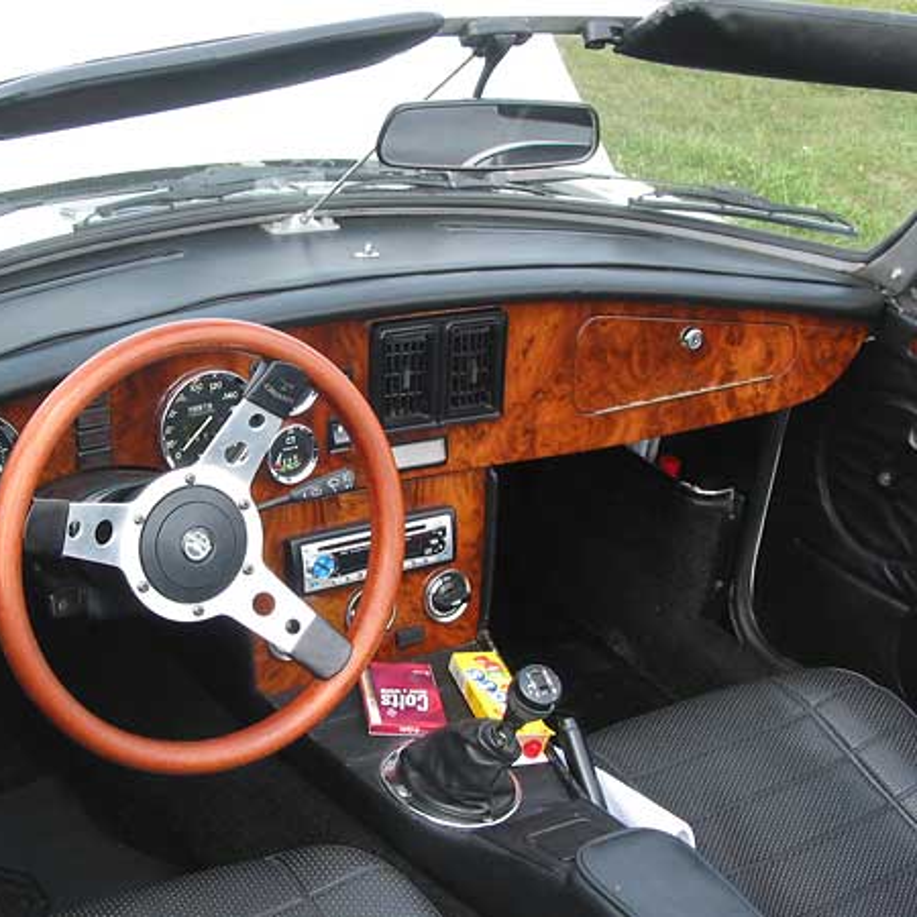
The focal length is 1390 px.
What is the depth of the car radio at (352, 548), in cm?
288.5
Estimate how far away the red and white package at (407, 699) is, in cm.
289.5
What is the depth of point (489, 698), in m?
2.96
